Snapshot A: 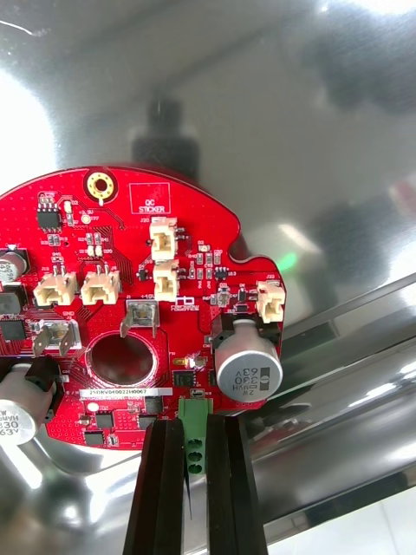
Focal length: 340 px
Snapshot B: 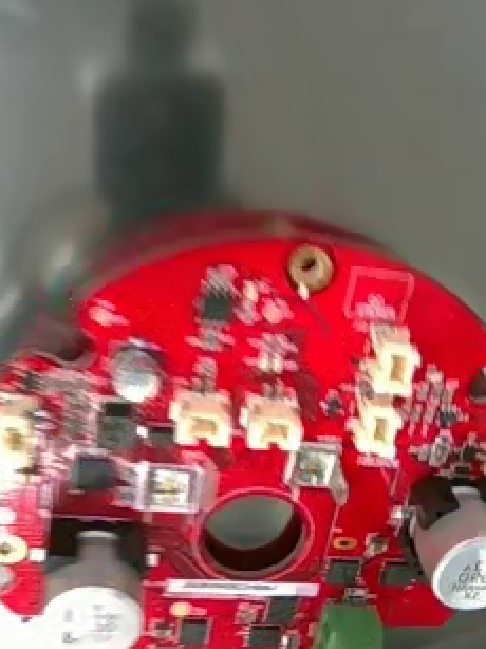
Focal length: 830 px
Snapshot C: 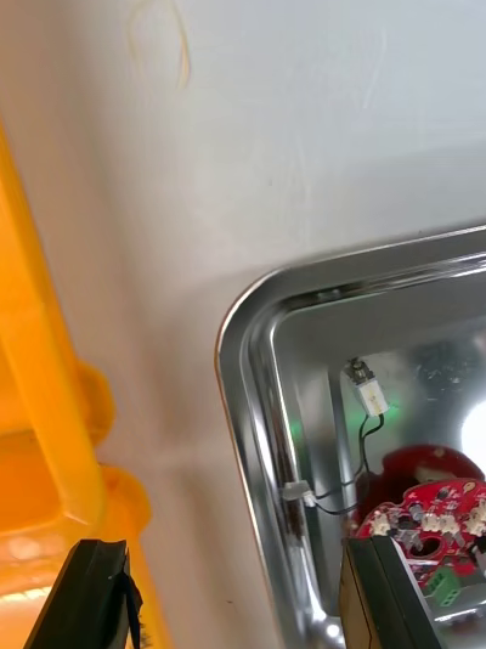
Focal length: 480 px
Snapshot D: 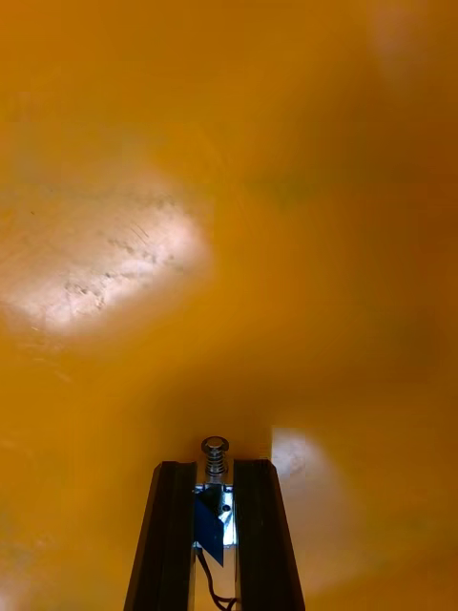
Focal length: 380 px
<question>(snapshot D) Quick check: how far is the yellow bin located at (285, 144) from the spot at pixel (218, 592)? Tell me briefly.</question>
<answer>The distance is about 13.2 cm.</answer>
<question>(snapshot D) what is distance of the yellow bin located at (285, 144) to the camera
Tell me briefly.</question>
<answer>Approximately 8.3 cm.</answer>
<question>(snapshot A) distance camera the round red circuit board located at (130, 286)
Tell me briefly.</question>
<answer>9.9 cm or so.</answer>
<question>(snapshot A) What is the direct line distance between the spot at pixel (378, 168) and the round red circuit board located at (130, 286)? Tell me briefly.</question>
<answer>About 8.6 cm.</answer>
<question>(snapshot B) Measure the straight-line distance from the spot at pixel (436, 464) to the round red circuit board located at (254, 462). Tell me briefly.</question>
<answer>Best guess: 3.1 cm.</answer>
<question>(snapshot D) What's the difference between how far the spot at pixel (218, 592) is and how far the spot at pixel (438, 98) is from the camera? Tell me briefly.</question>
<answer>It's 3.7 cm deeper.</answer>
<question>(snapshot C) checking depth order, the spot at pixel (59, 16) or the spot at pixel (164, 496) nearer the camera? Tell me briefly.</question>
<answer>It looks like the spot at pixel (59, 16) is nearer.</answer>
